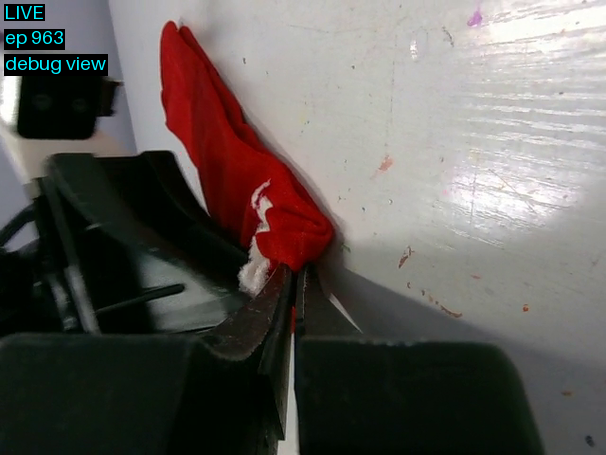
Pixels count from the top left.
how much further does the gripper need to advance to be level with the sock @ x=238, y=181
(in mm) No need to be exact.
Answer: 49 mm
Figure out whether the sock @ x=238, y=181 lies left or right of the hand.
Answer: left
